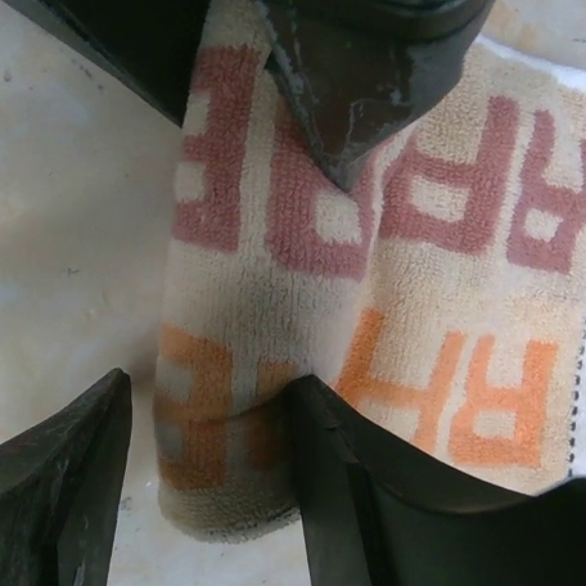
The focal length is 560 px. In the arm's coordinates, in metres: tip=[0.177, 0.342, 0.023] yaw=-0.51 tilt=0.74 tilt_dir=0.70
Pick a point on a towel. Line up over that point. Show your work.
Towel: pixel (428, 287)
Going straight down, the gripper lands at: (212, 379)
Error right in the image ≈ 0.057 m
Error up in the image ≈ 0.024 m
Image right, in the arm's axes = (cos(yaw), sin(yaw)) = (cos(-0.51), sin(-0.51)) = (0.873, -0.488)
Image up, in the arm's axes = (-sin(yaw), cos(yaw)) = (0.488, 0.873)
Move = error right × image right + error up × image up = 0.057 × (0.873, -0.488) + 0.024 × (0.488, 0.873) = (0.061, -0.007) m
Target = tip + move = (0.177, 0.342) + (0.061, -0.007) = (0.238, 0.335) m
Length of the move = √(0.061² + (-0.007)²) = 0.061 m
Lined up before moving (within 0.02 m)? 0.061 ≥ 0.02, so no
